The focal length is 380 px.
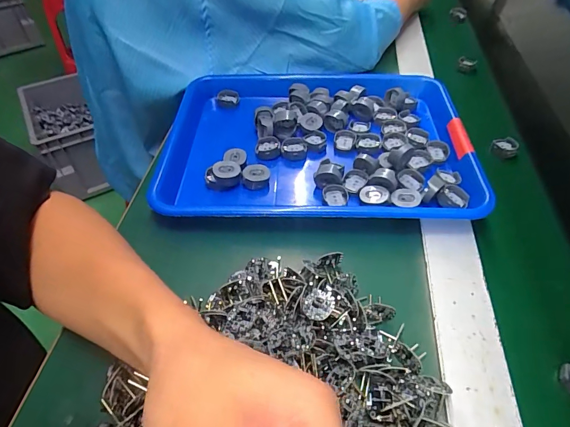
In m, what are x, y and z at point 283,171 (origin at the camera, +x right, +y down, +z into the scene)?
(-0.001, -0.047, 0.427)

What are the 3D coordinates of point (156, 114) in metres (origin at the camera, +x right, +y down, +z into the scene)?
(-0.190, -0.146, 0.569)

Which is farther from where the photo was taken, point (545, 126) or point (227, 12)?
point (545, 126)

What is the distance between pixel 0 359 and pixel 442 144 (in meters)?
0.449

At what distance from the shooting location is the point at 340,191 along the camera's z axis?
1.284 ft

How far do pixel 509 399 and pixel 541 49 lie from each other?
3.743 feet

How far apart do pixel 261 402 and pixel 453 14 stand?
2.601 ft

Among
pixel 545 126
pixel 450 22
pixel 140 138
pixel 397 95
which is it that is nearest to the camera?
pixel 397 95

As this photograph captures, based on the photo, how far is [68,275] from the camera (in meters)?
0.258

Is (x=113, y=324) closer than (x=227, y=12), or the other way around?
(x=113, y=324)

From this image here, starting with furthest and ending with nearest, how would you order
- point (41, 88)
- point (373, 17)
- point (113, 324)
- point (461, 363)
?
point (41, 88) > point (373, 17) > point (461, 363) > point (113, 324)

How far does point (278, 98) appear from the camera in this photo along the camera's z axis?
0.515 m

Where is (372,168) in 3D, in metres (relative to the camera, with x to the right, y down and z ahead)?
(0.091, -0.046, 0.395)

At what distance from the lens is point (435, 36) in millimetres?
745

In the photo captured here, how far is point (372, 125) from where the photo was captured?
45.9 centimetres

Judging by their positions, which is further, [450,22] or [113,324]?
[450,22]

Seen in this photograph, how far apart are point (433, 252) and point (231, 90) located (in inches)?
12.85

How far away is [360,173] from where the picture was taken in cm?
39.9

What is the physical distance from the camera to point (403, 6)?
2.359ft

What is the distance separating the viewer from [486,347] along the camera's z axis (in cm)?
29.2

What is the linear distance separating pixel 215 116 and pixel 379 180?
11.01 inches

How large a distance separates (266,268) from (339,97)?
25.9 centimetres

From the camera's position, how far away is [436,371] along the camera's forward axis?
0.929 feet
